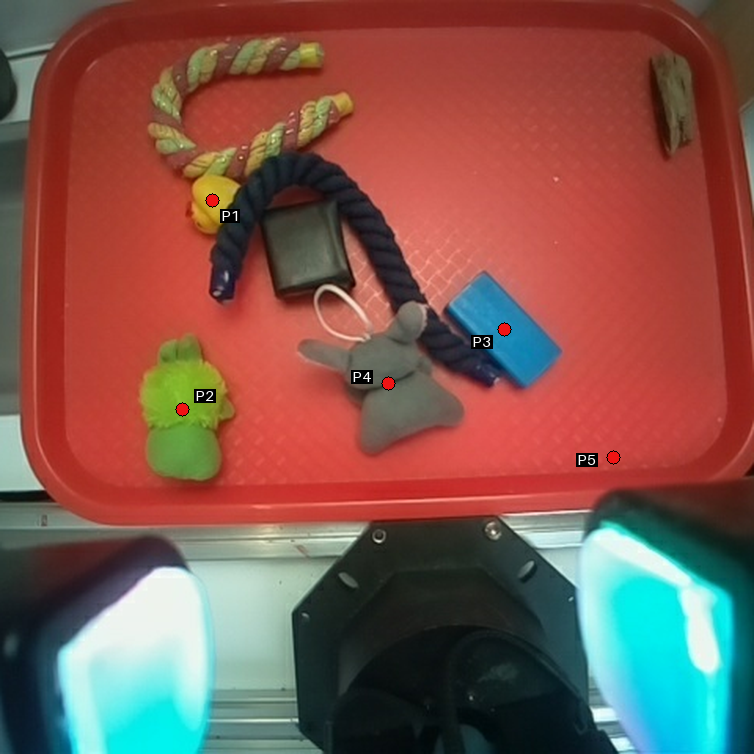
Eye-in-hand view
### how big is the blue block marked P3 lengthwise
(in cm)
6.1

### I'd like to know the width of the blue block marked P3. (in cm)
3.0

